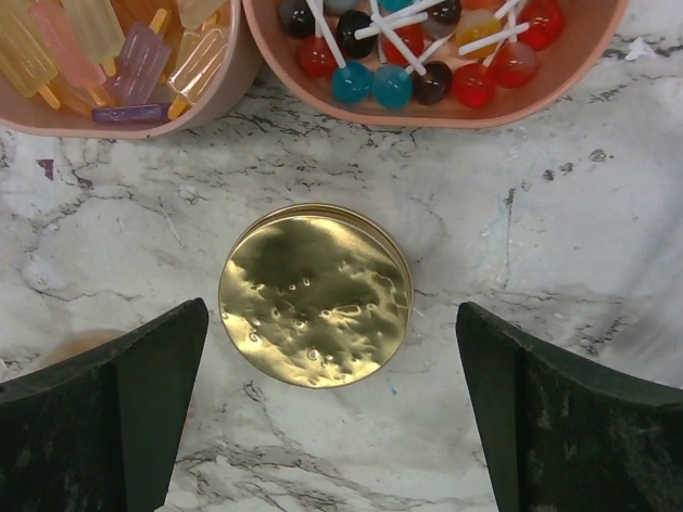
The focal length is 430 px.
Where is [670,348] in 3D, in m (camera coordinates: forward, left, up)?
(0.186, -0.147, -0.042)

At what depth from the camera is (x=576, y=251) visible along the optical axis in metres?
0.175

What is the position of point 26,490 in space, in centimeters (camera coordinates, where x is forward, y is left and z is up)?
(6.8, 5.1, -3.8)

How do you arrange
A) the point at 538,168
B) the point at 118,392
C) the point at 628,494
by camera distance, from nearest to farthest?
1. the point at 628,494
2. the point at 118,392
3. the point at 538,168

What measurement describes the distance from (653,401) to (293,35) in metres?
0.141

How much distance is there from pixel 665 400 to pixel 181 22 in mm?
164

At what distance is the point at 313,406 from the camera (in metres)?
0.213

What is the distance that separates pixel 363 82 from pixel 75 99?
10.0cm

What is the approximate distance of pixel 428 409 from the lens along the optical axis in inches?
8.20

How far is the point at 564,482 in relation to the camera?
7.7 centimetres

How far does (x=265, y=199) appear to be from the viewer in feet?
0.587

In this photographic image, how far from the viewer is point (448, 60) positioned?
0.146m

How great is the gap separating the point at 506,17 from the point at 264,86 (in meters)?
0.089

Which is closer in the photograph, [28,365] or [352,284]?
[352,284]

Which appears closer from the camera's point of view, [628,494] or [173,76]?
[628,494]

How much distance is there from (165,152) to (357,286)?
0.097 metres

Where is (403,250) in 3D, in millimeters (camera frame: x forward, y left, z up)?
(182, -26, 3)

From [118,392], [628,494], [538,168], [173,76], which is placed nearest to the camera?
[628,494]

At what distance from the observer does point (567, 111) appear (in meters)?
0.157

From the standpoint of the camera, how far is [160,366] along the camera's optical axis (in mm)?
113

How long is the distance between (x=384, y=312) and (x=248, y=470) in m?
0.128

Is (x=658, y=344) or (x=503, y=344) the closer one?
(x=503, y=344)

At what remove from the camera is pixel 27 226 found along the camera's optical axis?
7.58 inches
